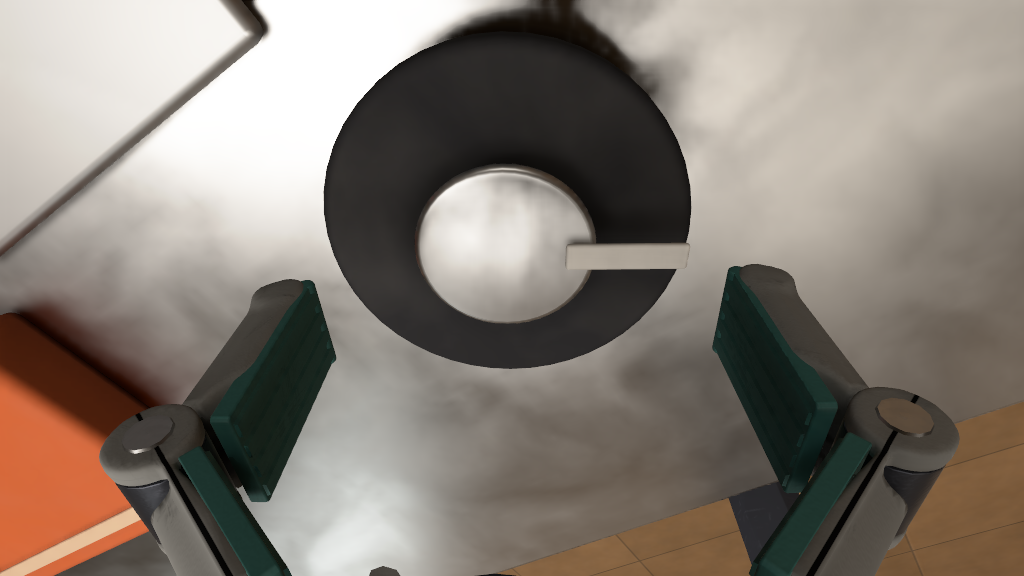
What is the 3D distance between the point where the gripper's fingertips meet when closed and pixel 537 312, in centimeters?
3.2

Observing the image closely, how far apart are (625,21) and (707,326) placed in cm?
11.8

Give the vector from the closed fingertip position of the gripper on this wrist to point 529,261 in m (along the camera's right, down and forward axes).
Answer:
(0.003, -0.014, 0.021)

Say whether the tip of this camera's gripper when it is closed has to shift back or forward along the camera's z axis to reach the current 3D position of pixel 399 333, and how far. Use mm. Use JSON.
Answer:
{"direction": "forward", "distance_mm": 50}

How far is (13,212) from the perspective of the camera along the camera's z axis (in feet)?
0.611

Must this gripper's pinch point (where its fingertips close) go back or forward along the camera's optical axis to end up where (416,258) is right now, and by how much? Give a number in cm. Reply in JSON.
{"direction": "forward", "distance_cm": 2.3}

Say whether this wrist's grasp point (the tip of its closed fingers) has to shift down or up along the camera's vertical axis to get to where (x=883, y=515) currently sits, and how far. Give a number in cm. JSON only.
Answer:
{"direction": "down", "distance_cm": 2.8}

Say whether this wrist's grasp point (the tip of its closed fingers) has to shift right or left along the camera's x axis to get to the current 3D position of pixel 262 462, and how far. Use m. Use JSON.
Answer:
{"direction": "left", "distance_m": 0.049}

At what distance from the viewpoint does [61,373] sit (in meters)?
0.221

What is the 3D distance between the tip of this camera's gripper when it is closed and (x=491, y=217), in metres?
0.030

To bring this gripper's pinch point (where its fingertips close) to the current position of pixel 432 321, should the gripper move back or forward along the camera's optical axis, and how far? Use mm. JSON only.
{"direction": "forward", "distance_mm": 47}

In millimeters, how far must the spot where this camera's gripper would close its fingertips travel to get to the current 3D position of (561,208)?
32

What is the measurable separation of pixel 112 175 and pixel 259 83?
0.065 metres

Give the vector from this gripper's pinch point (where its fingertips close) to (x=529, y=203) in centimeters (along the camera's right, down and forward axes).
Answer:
(0.3, -2.9, 1.1)

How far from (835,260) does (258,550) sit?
0.201 meters

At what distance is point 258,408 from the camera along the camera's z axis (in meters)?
0.103

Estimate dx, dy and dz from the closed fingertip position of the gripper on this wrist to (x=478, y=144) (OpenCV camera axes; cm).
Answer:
(-1.1, -4.5, 1.3)

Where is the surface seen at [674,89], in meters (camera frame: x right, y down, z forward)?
(0.049, -0.060, 0.167)

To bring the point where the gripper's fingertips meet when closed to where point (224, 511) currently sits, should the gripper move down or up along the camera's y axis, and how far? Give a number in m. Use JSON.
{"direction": "down", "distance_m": 0.026}

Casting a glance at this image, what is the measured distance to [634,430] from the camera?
0.251m
